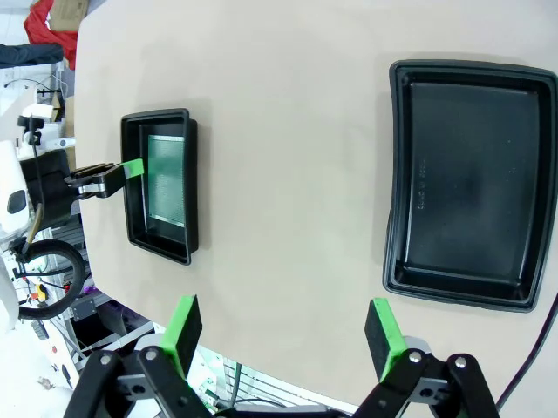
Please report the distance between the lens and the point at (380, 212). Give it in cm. It's roughly 27.3cm from the lens.
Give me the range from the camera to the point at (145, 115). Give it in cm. 36.3cm or so.
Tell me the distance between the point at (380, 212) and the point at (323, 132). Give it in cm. That's roughly 9.1cm.
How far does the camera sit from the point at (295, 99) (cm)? Roughly 29.0cm.
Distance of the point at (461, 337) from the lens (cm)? Depth: 25.2cm.
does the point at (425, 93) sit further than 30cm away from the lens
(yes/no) no
